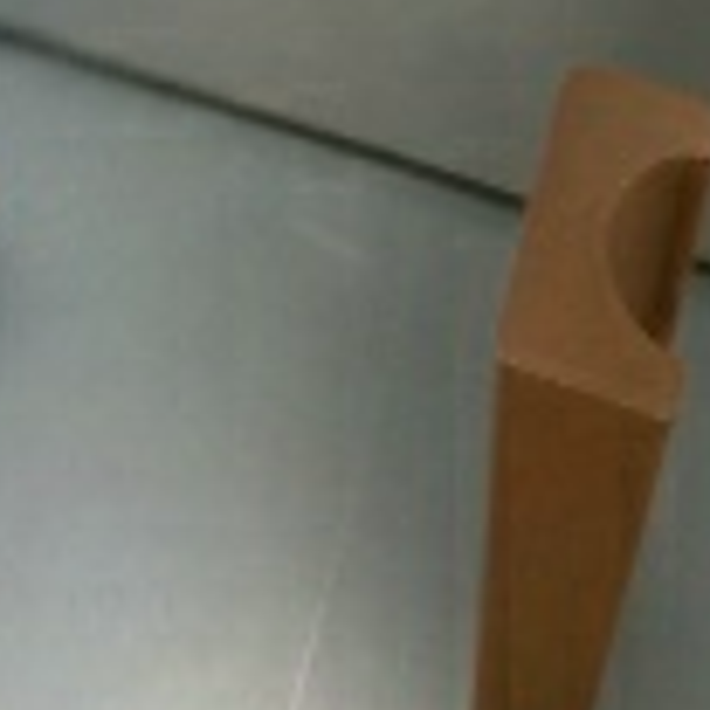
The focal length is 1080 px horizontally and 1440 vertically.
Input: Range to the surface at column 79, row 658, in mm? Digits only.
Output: 307
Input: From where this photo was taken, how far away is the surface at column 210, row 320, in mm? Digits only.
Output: 348
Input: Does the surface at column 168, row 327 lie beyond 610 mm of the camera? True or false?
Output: false
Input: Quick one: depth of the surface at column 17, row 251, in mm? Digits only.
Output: 363
